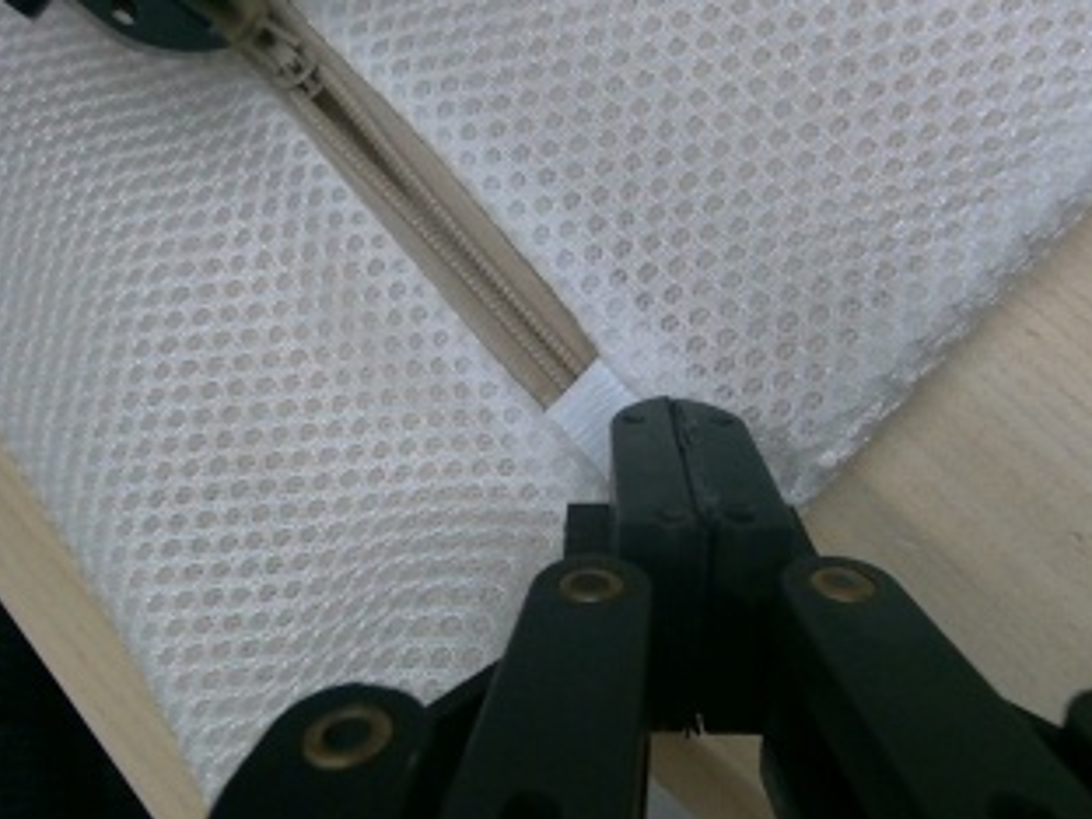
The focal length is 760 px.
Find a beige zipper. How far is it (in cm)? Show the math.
Location: (495, 288)
Endpoints: (370, 206), (432, 153)
Span in pixels = sqrt((432 - 370)^2 + (206 - 153)^2) = 82 px
Real span: about 1.3 cm
Depth = focal length * real span / span in pixels = 760 * 1.3 / 82 = 12.0 cm
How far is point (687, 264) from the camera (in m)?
0.11
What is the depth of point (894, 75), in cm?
11.0
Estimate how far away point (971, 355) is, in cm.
10.6
